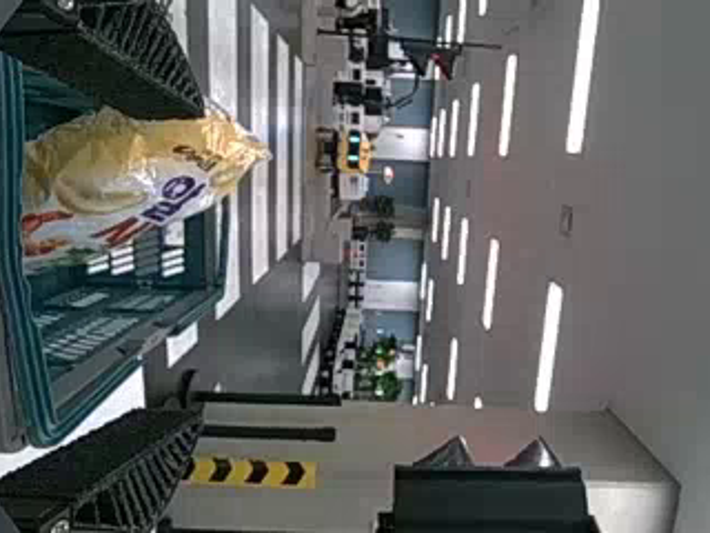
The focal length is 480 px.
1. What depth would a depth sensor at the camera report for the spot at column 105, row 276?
approximately 0.52 metres
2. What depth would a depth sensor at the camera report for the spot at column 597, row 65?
approximately 3.53 metres
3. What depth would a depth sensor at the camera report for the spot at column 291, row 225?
approximately 5.80 metres
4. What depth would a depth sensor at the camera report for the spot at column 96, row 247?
approximately 0.41 metres
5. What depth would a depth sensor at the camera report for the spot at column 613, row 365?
approximately 3.13 metres
